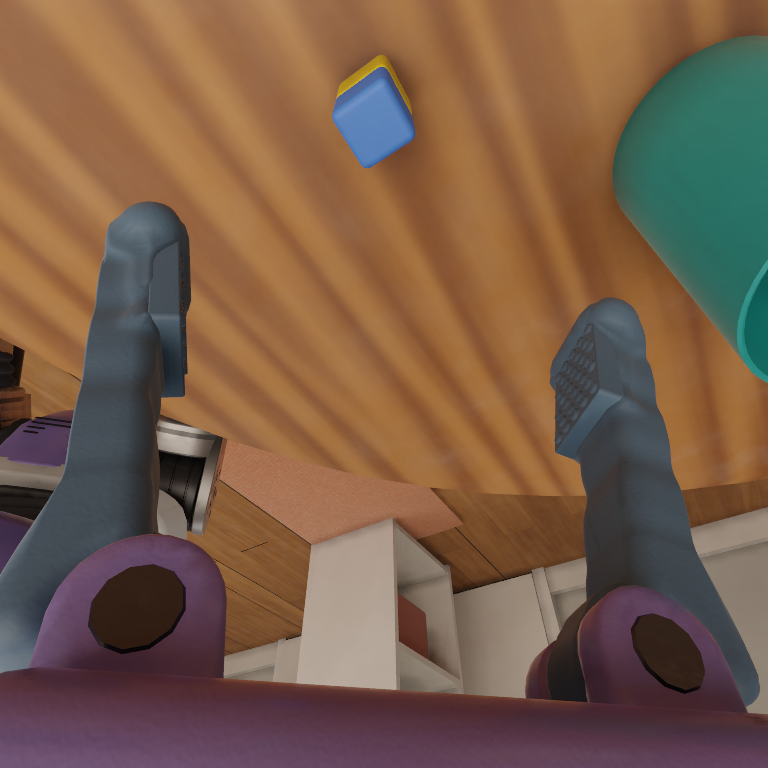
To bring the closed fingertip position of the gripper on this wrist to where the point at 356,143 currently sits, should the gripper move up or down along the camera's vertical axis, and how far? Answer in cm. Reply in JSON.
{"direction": "up", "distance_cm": 6.7}

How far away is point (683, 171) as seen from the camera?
180 mm

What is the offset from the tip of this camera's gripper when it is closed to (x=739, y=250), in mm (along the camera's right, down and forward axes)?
(106, -17, 16)

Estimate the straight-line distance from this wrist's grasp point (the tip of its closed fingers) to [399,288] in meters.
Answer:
0.152

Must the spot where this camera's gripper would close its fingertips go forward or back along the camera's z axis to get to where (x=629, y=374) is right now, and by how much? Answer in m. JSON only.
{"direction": "back", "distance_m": 0.021}

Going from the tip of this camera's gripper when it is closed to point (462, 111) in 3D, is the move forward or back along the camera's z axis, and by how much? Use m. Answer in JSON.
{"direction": "forward", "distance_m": 0.087}

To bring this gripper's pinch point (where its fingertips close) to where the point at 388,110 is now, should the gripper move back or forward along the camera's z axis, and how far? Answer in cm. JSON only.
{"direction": "forward", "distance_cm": 4.4}

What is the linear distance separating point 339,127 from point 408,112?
0.028m

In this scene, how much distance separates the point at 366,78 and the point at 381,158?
0.029 m

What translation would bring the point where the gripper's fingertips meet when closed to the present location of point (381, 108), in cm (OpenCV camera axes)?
(-0.2, -7.5, 4.3)

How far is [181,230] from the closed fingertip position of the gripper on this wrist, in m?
0.053

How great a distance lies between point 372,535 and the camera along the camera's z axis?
1751 millimetres

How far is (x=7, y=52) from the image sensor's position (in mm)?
205

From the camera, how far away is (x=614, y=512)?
8.9 centimetres

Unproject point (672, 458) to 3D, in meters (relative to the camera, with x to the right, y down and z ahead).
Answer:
(0.225, 0.058, 0.388)

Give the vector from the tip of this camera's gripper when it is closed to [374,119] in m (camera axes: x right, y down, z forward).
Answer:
(-0.005, -0.073, 0.046)

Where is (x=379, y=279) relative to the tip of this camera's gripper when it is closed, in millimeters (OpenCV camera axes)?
(-4, -36, 145)

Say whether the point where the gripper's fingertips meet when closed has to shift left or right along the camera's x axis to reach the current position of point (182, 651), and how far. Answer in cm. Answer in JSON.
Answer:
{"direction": "left", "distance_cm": 2.2}

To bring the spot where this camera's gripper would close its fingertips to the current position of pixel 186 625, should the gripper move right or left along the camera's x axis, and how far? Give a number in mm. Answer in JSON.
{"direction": "left", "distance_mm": 22}

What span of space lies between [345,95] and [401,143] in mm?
28
